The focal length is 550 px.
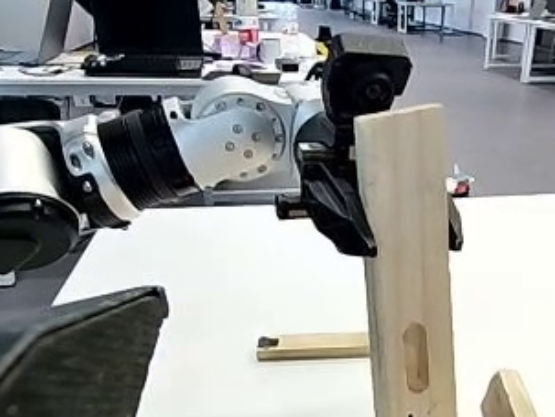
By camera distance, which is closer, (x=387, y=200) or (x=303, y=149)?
(x=387, y=200)

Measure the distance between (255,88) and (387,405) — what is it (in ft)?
0.72

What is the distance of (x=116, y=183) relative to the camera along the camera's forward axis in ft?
1.20

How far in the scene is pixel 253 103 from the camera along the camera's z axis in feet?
1.19

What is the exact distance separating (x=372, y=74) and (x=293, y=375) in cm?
28.9

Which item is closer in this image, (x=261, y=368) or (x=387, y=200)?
(x=387, y=200)

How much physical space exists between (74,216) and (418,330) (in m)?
0.23

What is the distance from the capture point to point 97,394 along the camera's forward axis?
0.262ft

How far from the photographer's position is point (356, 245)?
0.765ft

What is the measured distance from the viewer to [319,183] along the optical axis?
0.28 metres

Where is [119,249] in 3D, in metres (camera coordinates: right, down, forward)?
(-0.198, 0.055, 0.750)

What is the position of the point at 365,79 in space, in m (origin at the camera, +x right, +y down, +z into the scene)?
(0.044, -0.064, 0.281)

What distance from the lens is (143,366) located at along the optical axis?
0.09 meters

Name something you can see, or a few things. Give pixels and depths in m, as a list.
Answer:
- held leg (409,352): 0.230 m

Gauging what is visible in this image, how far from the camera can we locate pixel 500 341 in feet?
1.63

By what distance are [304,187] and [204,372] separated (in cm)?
26.9

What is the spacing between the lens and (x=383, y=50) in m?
0.28
